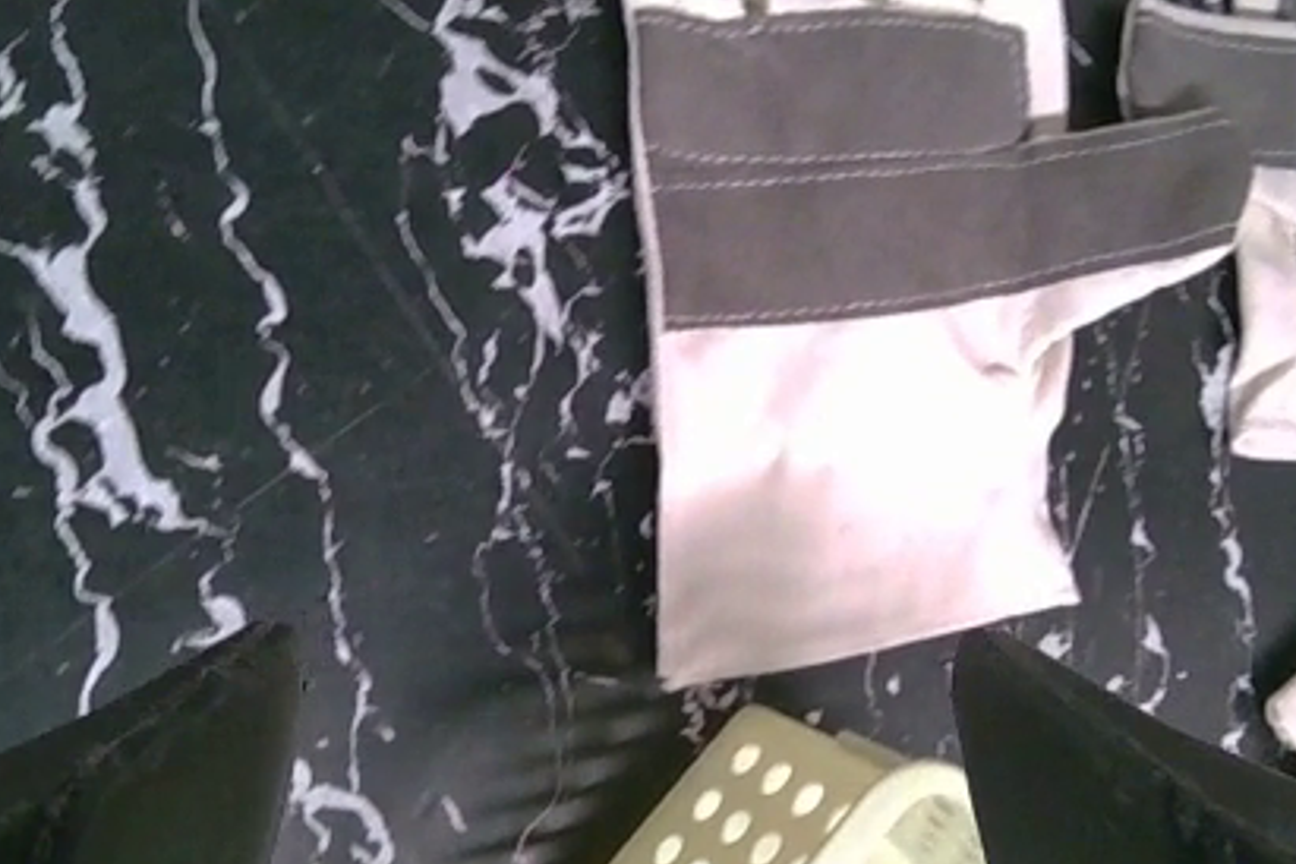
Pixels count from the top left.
1. Do you know how wide the grey strip at pixel x=834, y=80 is? Answer in centimetres. Leave out the unit.
3.5
2. What is the distance between the camera and the grey strip at pixel x=834, y=80? Answer in centimetres. Leave out the unit.
30.5
3. Distance of the glove at pixel x=878, y=238 from the lens? Answer in centimetres. Leave out the unit.
31.1
